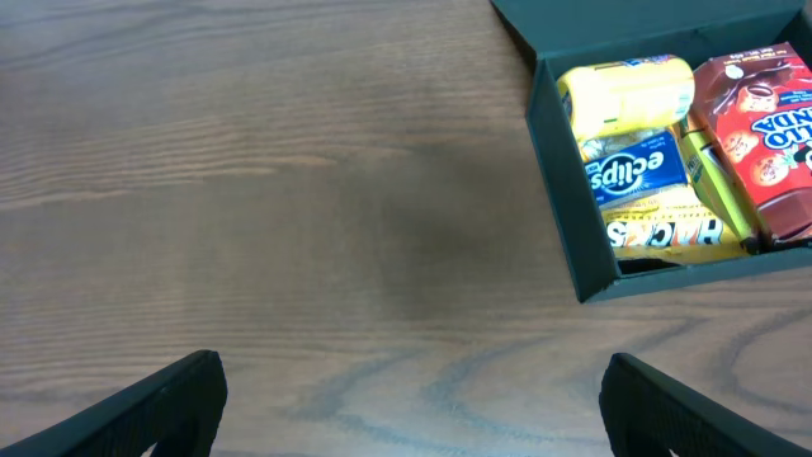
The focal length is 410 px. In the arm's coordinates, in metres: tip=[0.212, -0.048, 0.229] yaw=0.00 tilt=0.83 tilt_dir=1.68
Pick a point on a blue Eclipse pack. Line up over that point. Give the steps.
Blue Eclipse pack: at (641, 170)
Going straight down, the gripper lands at: (441, 384)
Offset right in the picture ≈ 0.157 m
Offset up in the picture ≈ 0.153 m
Picture right, in the arm's axes = (cos(yaw), sin(yaw)) = (cos(0.00), sin(0.00)) = (1.000, 0.000)
Picture up, in the arm's axes = (-sin(yaw), cos(yaw)) = (0.000, 1.000)
Move = offset right × picture right + offset up × picture up = 0.157 × (1.000, 0.000) + 0.153 × (0.000, 1.000) = (0.157, 0.153) m
Target = tip + move = (0.212, -0.048) + (0.157, 0.153) = (0.369, 0.105) m
Distance to move = √(0.157² + 0.153²) = 0.219 m
Already lined up (within 0.02 m)? 0.219 ≥ 0.02, so no
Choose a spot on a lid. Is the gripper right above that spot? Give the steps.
Lid: at (560, 24)
Going straight down, the gripper lands at: (441, 384)
Offset right in the picture ≈ 0.108 m
Offset up in the picture ≈ 0.287 m
Picture right, in the arm's axes = (cos(yaw), sin(yaw)) = (cos(0.00), sin(0.00)) = (1.000, 0.000)
Picture up, in the arm's axes = (-sin(yaw), cos(yaw)) = (0.000, 1.000)
Move = offset right × picture right + offset up × picture up = 0.108 × (1.000, 0.000) + 0.287 × (0.000, 1.000) = (0.108, 0.287) m
Target = tip + move = (0.212, -0.048) + (0.108, 0.287) = (0.320, 0.239) m
Distance to move = √(0.108² + 0.287²) = 0.307 m
Lined up (within 0.02 m)? 0.307 ≥ 0.02, so no
